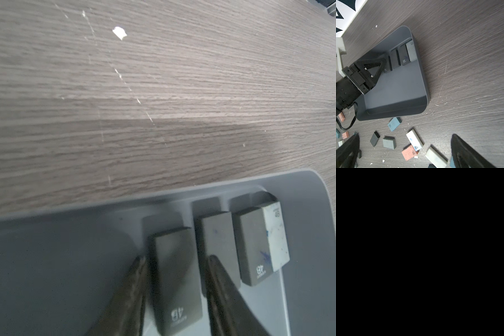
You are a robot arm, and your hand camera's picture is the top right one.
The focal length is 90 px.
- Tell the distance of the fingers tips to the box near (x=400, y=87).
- Around 18.2 centimeters, I'd say.
